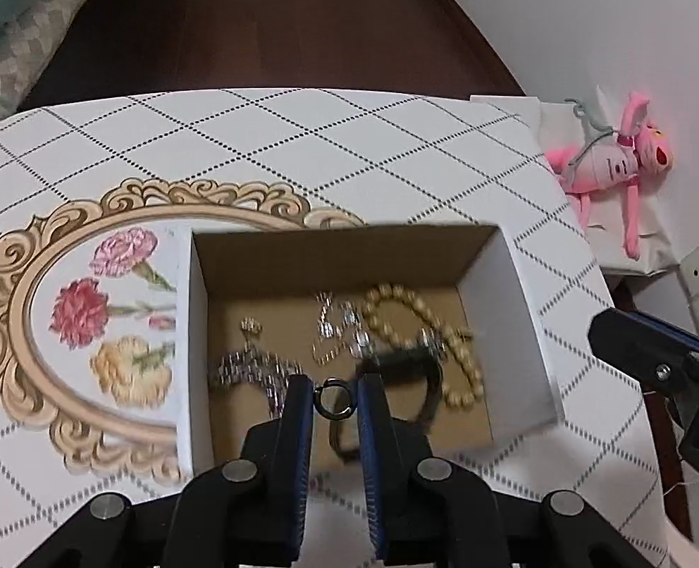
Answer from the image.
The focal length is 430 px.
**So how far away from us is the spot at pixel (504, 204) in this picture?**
13.9 inches, roughly.

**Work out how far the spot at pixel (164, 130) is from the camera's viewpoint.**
I'd say 12.9 inches.

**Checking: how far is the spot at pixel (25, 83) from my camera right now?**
Maybe 15.2 inches.

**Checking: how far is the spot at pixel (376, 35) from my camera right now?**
The spot at pixel (376, 35) sits about 50.1 inches away.

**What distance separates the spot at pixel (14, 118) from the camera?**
The camera is 12.2 inches from the spot at pixel (14, 118).

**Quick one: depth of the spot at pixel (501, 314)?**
Looks like 9.7 inches.

